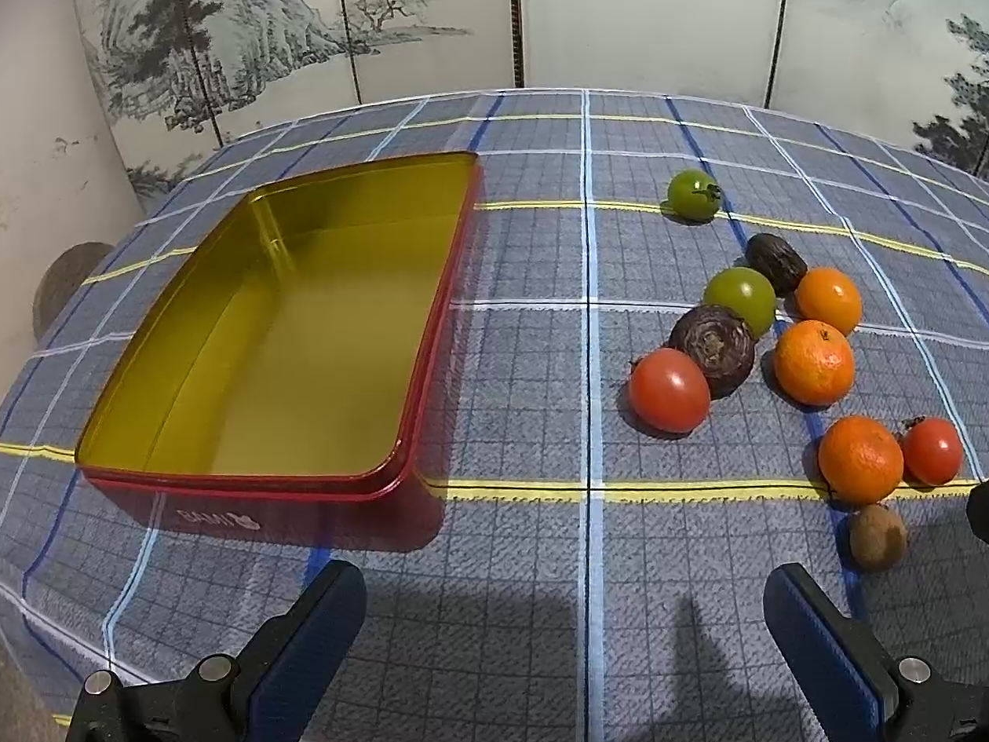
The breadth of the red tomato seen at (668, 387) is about 3 centimeters.
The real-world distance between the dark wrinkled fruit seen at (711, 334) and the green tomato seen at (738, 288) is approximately 3 centimeters.
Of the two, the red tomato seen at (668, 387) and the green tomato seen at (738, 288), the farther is the green tomato.
